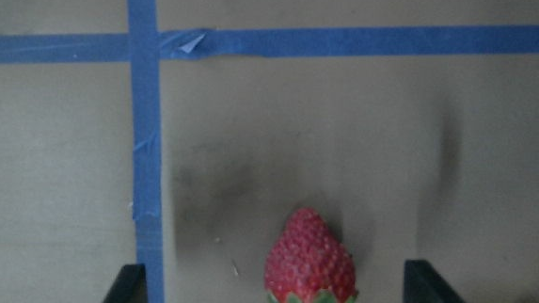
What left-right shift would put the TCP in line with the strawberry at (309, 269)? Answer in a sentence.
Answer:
The sideways correction needed to align the end effector with the strawberry at (309, 269) is 1.1 cm to the right.
